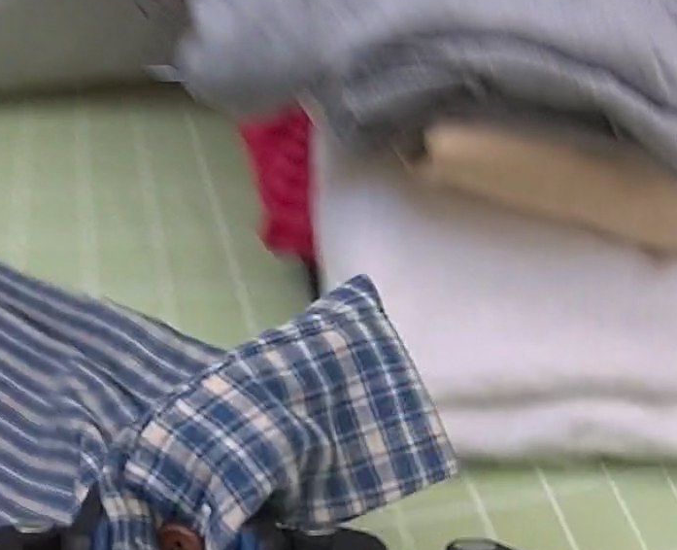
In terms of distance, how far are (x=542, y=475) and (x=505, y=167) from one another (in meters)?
0.140

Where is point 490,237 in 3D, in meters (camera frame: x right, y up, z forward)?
(0.072, 0.018, 0.335)

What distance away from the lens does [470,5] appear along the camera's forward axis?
0.278 m

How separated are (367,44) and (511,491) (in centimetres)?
19.9

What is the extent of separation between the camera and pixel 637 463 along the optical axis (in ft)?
1.121

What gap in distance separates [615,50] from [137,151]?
0.307 metres

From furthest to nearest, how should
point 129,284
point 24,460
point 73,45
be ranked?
1. point 73,45
2. point 129,284
3. point 24,460

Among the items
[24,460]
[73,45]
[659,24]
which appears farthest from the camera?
[73,45]

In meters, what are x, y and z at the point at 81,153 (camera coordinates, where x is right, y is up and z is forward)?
(-0.165, 0.081, 0.445)

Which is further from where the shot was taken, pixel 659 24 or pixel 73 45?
pixel 73 45

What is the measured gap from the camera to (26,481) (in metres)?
0.250

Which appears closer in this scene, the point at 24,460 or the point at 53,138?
the point at 24,460

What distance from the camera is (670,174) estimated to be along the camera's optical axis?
339 mm

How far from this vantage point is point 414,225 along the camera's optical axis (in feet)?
1.082

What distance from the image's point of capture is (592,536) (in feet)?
0.984

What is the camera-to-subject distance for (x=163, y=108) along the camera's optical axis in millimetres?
508

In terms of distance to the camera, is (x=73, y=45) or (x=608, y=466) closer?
(x=608, y=466)

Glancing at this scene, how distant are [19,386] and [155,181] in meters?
0.184

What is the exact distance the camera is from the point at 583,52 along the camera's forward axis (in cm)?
28.5

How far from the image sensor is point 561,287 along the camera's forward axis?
336 mm

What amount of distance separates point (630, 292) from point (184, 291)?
228 mm

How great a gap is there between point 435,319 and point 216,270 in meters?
0.128

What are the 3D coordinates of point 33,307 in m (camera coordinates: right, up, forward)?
(-0.144, -0.015, 0.322)
